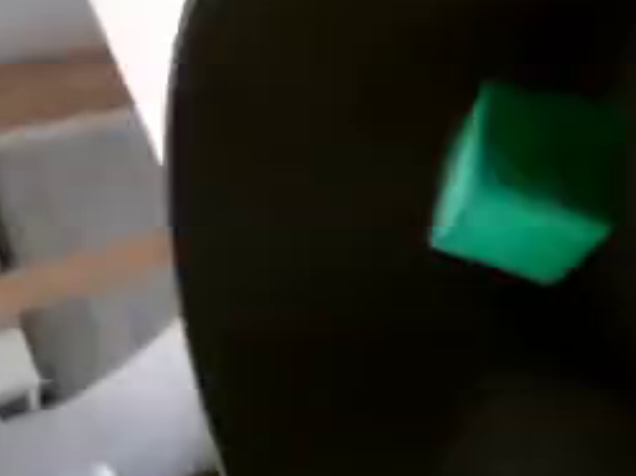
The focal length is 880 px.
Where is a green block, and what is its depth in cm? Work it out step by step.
Location: (532, 171)
Edges: (509, 271), (557, 94)
Size in the image = √((557 - 509)² + (271 - 94)²) = 183 px
Real size ≈ 3.7 cm
Depth = focal length × real size / size in the image = 880 × 3.7 / 183 = 17.8 cm
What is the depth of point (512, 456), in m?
0.194
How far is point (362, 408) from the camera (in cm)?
20.1
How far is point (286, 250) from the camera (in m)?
0.192
